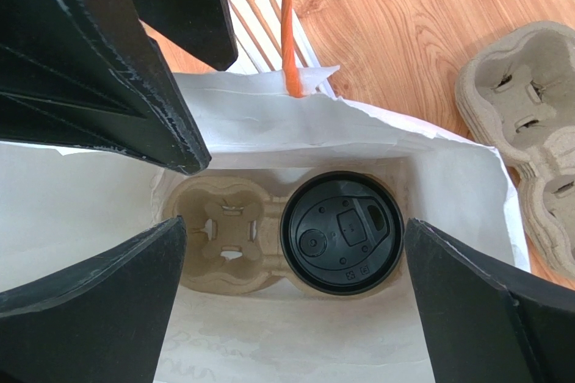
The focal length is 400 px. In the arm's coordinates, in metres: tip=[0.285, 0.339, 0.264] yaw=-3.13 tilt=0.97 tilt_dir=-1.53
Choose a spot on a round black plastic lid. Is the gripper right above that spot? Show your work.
Round black plastic lid: at (342, 220)
Going straight down, the gripper lands at: (306, 222)
Gap right in the image ≈ 0.025 m
Gap up in the image ≈ 0.002 m
Image right, in the arm's axes = (cos(yaw), sin(yaw)) = (cos(-3.13), sin(-3.13)) = (-1.000, -0.012)
Image up, in the arm's axes = (-sin(yaw), cos(yaw)) = (0.012, -1.000)
Move = gap right × image right + gap up × image up = 0.025 × (-1.000, -0.012) + 0.002 × (0.012, -1.000) = (-0.025, -0.002) m
Target = tip + move = (0.285, 0.339) + (-0.025, -0.002) = (0.260, 0.337) m
Length of the move = √((-0.025)² + (-0.002)²) = 0.025 m
Lined up (within 0.02 m)? 0.025 ≥ 0.02, so no
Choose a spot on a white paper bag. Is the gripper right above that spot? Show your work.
White paper bag: at (24, 208)
Going straight down, the gripper lands at: (306, 222)
Gap right in the image ≈ -0.145 m
Gap up in the image ≈ 0.011 m
Image right, in the arm's axes = (cos(yaw), sin(yaw)) = (cos(-3.13), sin(-3.13)) = (-1.000, -0.012)
Image up, in the arm's axes = (-sin(yaw), cos(yaw)) = (0.012, -1.000)
Move = gap right × image right + gap up × image up = -0.145 × (-1.000, -0.012) + 0.011 × (0.012, -1.000) = (0.145, -0.009) m
Target = tip + move = (0.285, 0.339) + (0.145, -0.009) = (0.430, 0.330) m
Length of the move = √(0.145² + (-0.009)²) = 0.145 m
Lined up (within 0.02 m)? 0.145 ≥ 0.02, so no
